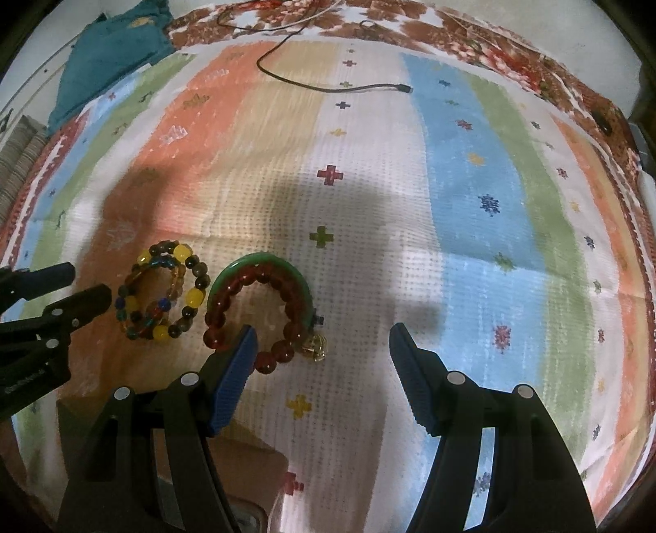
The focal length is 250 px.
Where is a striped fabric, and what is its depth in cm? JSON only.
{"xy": [477, 221], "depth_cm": 18.0}
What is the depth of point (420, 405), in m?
0.075
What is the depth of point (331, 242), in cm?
17.2
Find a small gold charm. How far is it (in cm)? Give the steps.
Pixel: (313, 348)
Edges: (310, 358), (321, 334)
Size in pixels = √((321 − 310)² + (358 − 334)²) = 26 px
Actual size ≈ 1.6 cm
Depth = focal length × actual size ÷ size in pixels = 250 × 1.6 ÷ 26 = 15.4 cm
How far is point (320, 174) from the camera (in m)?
0.193
